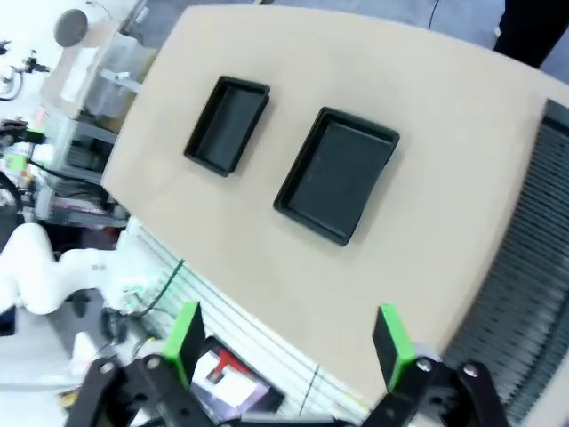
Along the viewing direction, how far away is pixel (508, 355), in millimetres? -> 326 millimetres
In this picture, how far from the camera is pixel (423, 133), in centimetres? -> 43.9 centimetres
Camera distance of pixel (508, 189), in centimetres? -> 37.1 centimetres
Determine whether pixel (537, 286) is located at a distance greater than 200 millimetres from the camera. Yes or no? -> Yes
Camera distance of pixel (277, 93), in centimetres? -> 57.2 centimetres
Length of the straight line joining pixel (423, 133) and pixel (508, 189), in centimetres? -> 15.4 centimetres
